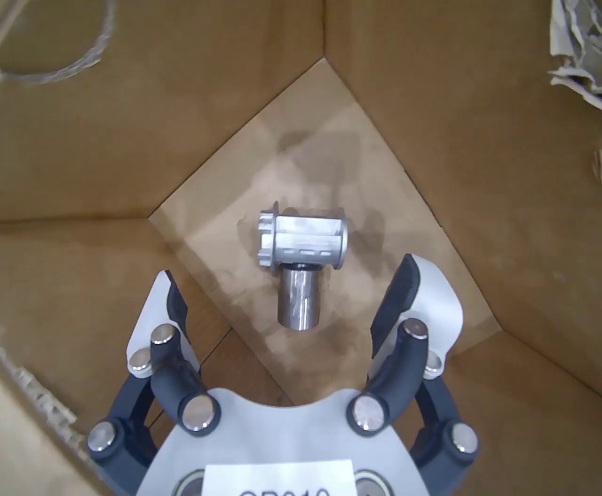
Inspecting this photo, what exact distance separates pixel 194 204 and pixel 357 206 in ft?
0.497

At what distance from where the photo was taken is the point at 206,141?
180mm

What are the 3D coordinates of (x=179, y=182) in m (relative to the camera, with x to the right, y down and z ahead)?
(-0.109, -0.060, 0.207)

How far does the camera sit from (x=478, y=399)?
0.537 feet

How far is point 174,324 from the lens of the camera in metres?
0.088

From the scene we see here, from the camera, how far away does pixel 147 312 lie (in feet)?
0.303

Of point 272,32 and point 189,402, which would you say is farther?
point 272,32

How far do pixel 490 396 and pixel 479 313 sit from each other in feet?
0.223

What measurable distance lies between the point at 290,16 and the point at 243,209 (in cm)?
14.1

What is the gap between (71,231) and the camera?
0.486 feet

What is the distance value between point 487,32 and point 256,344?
0.854 feet

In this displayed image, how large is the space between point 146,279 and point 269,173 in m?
0.134

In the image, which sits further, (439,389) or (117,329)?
(117,329)

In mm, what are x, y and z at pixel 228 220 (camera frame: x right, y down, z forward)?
(-66, -25, 215)

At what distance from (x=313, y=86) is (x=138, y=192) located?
0.552 feet

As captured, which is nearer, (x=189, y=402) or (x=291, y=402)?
(x=189, y=402)

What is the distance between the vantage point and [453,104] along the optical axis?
0.096 meters

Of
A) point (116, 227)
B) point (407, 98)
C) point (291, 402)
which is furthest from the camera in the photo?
point (291, 402)

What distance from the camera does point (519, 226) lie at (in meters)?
0.105

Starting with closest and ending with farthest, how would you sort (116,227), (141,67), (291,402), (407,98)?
(141,67) < (407,98) < (116,227) < (291,402)

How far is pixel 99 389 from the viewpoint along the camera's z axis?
0.111 m

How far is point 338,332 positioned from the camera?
22.1cm

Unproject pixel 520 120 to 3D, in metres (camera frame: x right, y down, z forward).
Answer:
(0.076, -0.044, 0.072)
